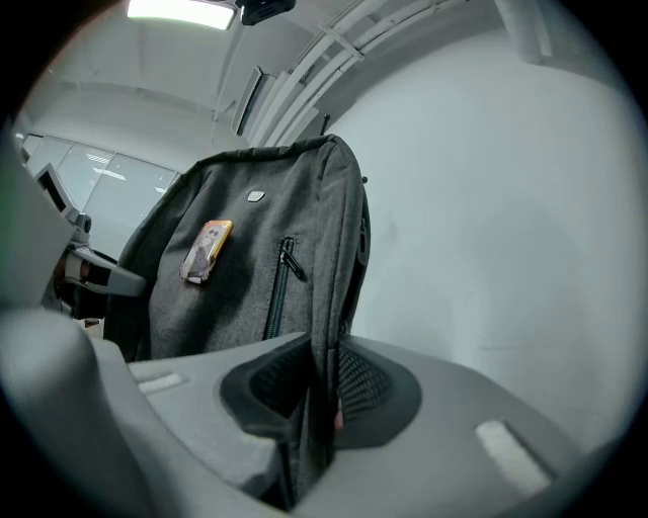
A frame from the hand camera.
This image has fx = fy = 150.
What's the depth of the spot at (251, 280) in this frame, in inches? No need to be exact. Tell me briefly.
The camera is 5 inches from the spot at (251, 280).
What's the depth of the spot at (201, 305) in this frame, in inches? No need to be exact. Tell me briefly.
The camera is 5 inches from the spot at (201, 305).
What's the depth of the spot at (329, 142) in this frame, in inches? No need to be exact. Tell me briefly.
The camera is 7 inches from the spot at (329, 142).
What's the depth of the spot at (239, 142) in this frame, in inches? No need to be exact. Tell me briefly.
The camera is 78 inches from the spot at (239, 142).
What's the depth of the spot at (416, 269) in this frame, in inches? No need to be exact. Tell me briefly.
The camera is 15 inches from the spot at (416, 269).
